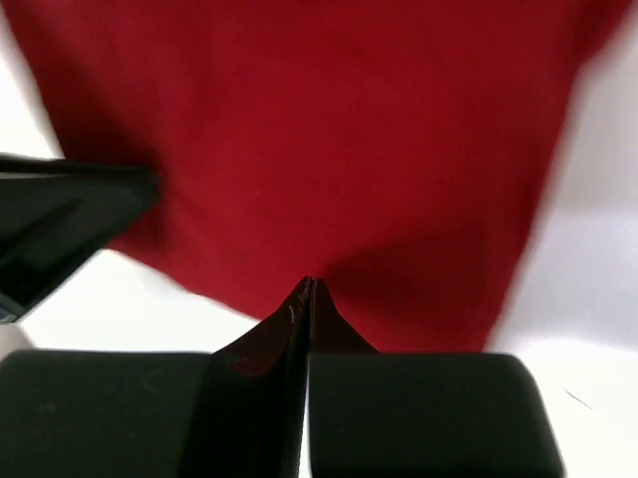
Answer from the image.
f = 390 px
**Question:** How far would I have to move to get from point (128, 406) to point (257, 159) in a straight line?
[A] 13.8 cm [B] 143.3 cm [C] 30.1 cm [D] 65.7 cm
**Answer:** [A]

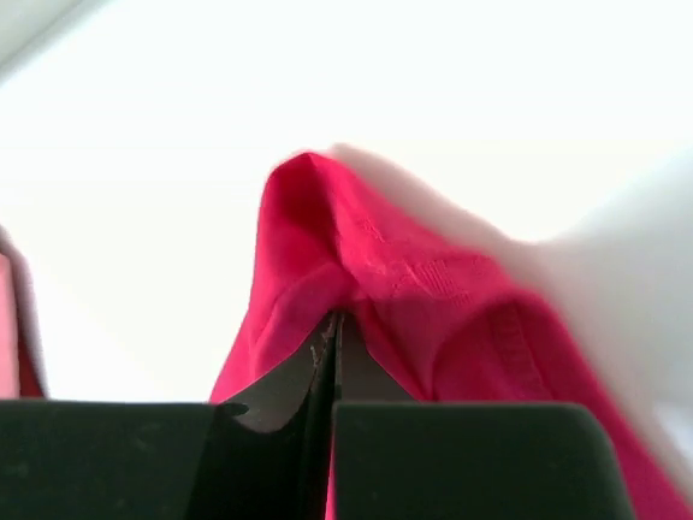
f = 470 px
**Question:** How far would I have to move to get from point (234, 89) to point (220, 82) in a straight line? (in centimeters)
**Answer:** 0.8 cm

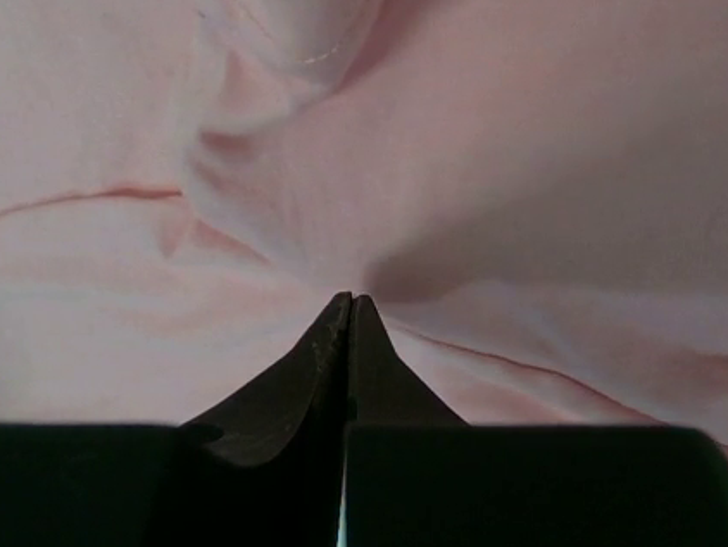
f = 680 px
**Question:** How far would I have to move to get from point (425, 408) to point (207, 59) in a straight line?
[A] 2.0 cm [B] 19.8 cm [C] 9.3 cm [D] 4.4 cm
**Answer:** [C]

